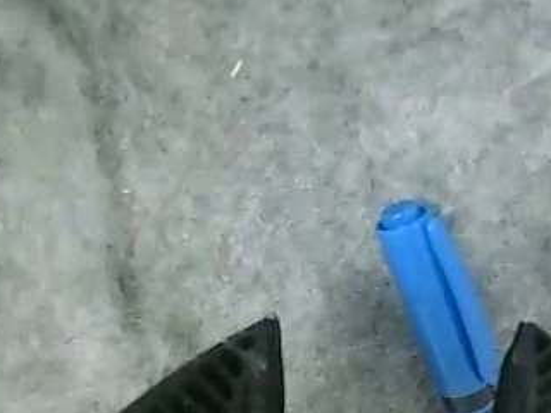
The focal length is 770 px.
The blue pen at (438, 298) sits six inches from the camera.
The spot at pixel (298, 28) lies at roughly six inches from the camera.
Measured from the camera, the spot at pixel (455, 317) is six inches away.
